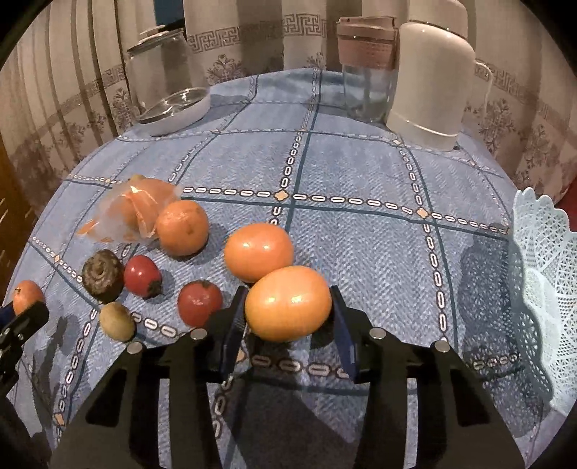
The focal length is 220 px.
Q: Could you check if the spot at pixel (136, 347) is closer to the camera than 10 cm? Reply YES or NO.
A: YES
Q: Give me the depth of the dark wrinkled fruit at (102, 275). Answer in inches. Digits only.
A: 4.9
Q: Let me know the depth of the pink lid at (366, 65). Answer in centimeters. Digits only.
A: 22.1
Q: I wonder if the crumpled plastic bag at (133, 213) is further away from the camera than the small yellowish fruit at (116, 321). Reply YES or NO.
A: YES
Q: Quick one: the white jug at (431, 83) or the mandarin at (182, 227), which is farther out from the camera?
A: white jug
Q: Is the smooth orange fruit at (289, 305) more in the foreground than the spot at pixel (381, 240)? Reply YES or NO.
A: YES
